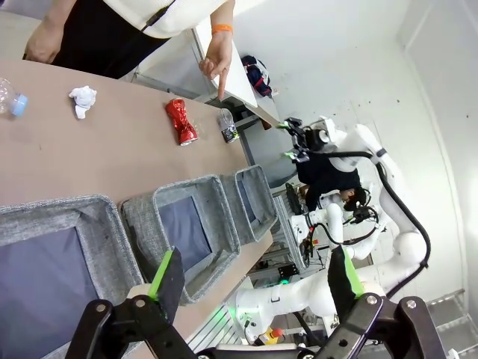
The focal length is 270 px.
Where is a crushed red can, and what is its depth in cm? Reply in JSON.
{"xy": [181, 122], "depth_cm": 70.8}
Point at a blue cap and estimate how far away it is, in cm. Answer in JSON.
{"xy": [19, 106], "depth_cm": 28.9}
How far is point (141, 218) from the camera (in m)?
0.442
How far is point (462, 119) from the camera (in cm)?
204.0
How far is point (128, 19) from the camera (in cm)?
50.3
